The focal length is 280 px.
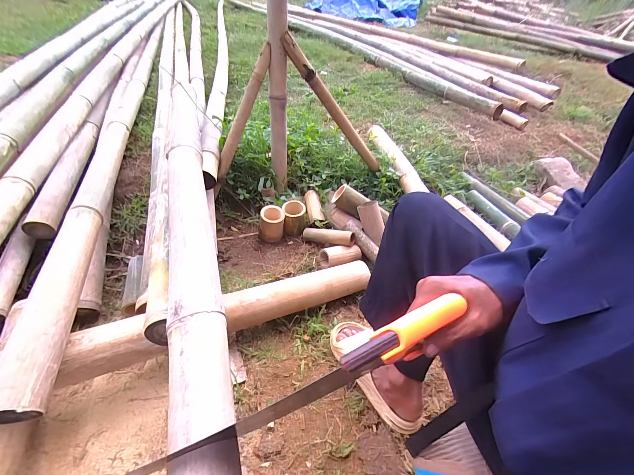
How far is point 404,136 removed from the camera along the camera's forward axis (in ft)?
4.389

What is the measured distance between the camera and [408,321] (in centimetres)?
30.0

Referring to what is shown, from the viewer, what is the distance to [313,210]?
1.007 m

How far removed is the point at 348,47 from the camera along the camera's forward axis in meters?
2.066

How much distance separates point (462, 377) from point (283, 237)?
0.670m

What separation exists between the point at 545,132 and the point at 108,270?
81.75 inches

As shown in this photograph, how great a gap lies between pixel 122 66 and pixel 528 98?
2.326 m

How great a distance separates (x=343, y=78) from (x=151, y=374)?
184.3cm

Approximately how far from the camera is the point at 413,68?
183.3 centimetres

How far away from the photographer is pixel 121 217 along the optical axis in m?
0.918

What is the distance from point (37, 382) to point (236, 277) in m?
0.455

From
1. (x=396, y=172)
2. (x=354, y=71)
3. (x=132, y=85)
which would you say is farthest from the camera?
(x=354, y=71)

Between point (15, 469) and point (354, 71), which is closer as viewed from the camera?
point (15, 469)

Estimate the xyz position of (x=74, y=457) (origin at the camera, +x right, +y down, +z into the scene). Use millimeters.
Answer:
(-425, 385, 493)

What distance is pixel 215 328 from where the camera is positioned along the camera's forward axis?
422 millimetres

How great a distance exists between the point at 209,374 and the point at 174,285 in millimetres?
160

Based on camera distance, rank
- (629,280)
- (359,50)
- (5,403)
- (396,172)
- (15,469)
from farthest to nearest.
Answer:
1. (359,50)
2. (396,172)
3. (15,469)
4. (5,403)
5. (629,280)

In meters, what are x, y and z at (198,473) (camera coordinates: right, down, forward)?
(-0.125, 0.251, 0.299)

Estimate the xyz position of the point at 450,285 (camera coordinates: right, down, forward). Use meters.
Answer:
(0.148, 0.053, 0.313)

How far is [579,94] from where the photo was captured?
193.8 centimetres

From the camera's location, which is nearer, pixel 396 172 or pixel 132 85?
pixel 396 172

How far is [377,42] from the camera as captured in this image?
86.90 inches
